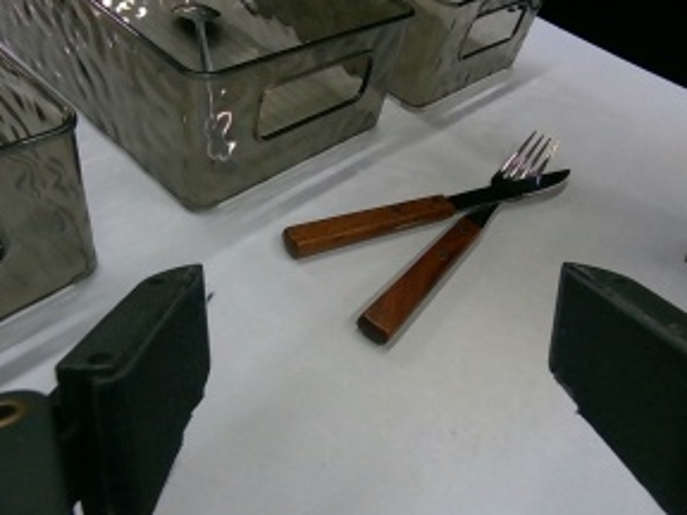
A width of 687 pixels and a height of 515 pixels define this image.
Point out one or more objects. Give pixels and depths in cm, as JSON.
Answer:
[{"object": "smoked bins", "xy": [194, 106], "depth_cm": 21.3}]

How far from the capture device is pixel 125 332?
0.074 m

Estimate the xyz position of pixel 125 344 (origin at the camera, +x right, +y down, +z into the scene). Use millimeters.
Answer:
(-30, 12, 71)

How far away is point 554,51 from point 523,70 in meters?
0.074

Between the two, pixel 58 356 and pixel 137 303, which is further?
pixel 58 356

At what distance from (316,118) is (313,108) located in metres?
0.056

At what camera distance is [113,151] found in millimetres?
276

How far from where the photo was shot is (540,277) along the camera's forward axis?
27.8 cm

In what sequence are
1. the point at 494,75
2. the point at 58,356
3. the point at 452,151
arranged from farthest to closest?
the point at 494,75
the point at 452,151
the point at 58,356

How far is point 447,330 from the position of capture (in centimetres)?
24.1

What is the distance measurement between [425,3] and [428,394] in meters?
0.238

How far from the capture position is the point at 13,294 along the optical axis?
0.628 ft

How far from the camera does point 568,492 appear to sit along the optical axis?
20.0 centimetres

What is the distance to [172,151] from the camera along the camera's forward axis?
240mm

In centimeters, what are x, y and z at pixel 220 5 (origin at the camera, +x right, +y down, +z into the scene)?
(-9.5, -19.5, 40.0)

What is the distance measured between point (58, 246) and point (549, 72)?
42.7cm

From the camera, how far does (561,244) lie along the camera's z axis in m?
0.301

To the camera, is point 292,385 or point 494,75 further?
point 494,75
